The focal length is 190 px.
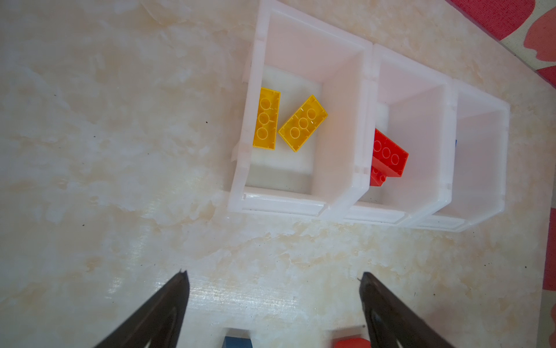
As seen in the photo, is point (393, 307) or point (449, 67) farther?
point (449, 67)

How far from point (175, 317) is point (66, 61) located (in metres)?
0.245

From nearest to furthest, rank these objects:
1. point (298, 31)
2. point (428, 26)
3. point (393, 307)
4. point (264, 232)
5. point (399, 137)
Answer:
point (393, 307) → point (298, 31) → point (264, 232) → point (399, 137) → point (428, 26)

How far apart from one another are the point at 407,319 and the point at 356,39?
0.706ft

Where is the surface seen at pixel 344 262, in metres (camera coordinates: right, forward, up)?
(0.101, 0.278, -0.122)

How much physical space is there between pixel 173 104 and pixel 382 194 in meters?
0.305

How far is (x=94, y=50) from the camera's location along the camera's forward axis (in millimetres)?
194

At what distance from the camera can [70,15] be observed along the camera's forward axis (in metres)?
0.189

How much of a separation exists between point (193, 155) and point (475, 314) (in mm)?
552

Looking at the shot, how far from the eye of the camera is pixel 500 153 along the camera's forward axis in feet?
0.870

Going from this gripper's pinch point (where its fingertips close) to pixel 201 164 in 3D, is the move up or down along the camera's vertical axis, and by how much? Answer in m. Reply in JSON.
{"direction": "up", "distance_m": 0.057}

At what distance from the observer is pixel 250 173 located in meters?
0.237

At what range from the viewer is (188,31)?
8.70 inches

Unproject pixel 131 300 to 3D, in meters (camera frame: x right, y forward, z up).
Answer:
(-0.146, 0.199, -0.124)

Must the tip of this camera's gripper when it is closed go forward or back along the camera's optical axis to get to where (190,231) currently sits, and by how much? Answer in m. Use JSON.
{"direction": "forward", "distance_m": 0.123}

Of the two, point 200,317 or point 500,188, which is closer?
point 200,317

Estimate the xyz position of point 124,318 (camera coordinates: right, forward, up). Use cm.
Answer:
(-15.2, 19.7, -14.0)

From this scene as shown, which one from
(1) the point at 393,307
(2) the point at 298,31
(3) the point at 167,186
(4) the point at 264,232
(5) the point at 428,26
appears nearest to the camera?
(1) the point at 393,307

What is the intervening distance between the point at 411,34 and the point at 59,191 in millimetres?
512

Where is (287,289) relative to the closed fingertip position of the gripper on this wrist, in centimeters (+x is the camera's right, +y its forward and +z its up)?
(1.8, 15.7, -9.3)

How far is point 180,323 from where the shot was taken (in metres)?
0.086

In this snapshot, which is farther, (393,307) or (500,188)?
(500,188)

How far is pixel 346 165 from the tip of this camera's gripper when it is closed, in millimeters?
139

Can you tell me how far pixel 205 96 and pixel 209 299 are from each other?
8.56 inches

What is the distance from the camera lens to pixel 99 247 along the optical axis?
0.192 meters

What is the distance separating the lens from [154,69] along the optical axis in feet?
0.689

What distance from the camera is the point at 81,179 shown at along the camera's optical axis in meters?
0.189
